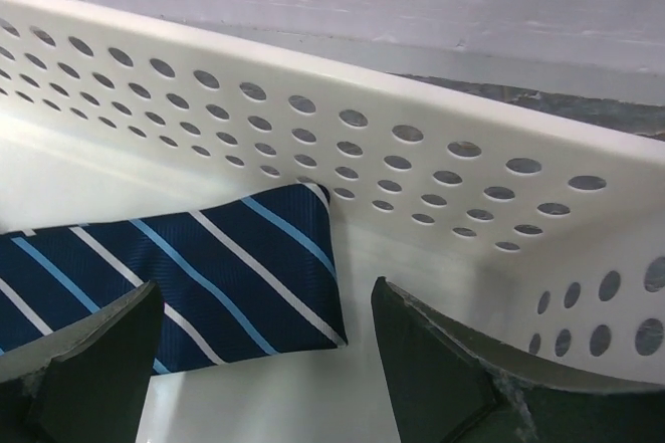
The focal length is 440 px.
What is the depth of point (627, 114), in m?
0.19
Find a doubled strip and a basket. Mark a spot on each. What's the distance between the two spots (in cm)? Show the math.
Doubled strip: at (139, 223), depth: about 18.8 cm
Basket: at (46, 113), depth: about 20.2 cm
Difference across the image: about 7.1 cm
Depth difference = 20.2 - 18.8 = 1.4 cm
Straight-line distance = sqrt(difference across the image^2 + depth difference^2) = sqrt(7.1^2 + 1.4^2) = 7.2 cm
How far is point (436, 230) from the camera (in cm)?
15.9
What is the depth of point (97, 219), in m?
0.20
